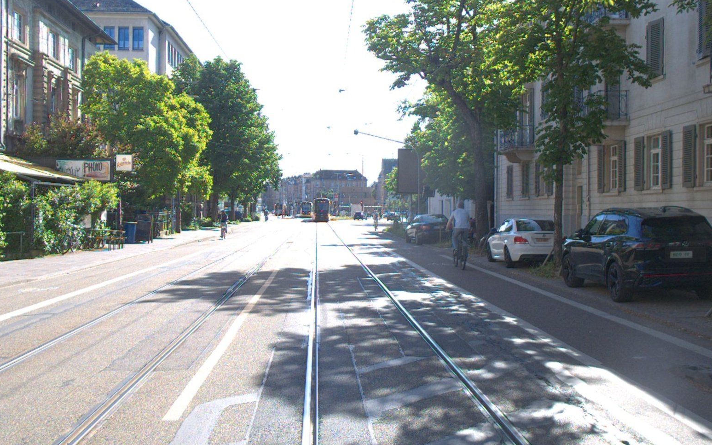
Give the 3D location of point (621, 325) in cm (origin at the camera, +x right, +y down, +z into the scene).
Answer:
(379, 139, 1072)

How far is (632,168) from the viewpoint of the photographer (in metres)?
25.3

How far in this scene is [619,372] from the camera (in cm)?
741

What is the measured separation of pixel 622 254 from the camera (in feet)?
44.2

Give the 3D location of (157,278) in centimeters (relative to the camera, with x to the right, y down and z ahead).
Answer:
(-454, 122, 1693)

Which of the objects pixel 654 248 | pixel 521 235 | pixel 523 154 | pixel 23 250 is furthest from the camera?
pixel 523 154

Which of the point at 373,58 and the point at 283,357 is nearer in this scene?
the point at 283,357

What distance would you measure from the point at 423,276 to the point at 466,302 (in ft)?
15.9

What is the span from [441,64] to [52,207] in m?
14.8

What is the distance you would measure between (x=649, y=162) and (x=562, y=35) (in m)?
6.92

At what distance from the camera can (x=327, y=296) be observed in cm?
1364

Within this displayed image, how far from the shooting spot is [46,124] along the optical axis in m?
40.7

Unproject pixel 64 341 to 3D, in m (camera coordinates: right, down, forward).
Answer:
(-3.42, 1.33, 8.67)

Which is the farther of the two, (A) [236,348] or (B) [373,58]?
(B) [373,58]

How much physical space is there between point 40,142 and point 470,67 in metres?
22.3

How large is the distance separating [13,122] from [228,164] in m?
32.1

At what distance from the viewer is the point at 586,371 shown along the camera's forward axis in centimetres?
735

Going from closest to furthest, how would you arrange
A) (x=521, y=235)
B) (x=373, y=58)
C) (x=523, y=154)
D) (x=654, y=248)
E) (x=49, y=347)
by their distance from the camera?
(x=49, y=347)
(x=654, y=248)
(x=521, y=235)
(x=373, y=58)
(x=523, y=154)

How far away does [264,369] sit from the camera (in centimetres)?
725

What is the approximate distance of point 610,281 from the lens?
1387 centimetres

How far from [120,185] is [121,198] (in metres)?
0.87

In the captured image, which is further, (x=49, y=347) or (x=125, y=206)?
(x=125, y=206)

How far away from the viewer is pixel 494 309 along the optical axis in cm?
1214
